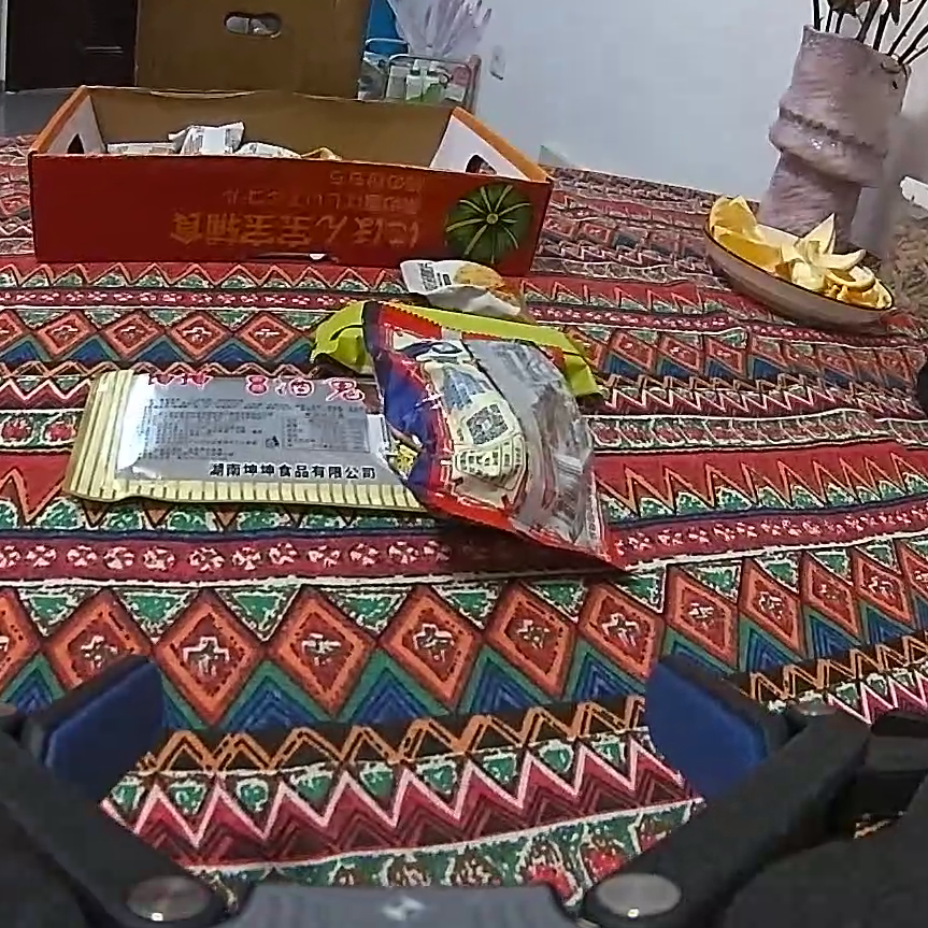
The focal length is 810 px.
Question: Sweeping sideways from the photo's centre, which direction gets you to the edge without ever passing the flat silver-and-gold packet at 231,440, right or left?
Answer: right

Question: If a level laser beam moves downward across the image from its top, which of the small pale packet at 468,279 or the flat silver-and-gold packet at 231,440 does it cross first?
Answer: the small pale packet

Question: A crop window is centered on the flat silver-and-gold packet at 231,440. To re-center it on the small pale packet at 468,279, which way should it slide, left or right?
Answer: right

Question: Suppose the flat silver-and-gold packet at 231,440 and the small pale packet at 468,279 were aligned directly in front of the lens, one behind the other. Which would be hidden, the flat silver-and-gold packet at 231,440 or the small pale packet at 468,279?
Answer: the small pale packet

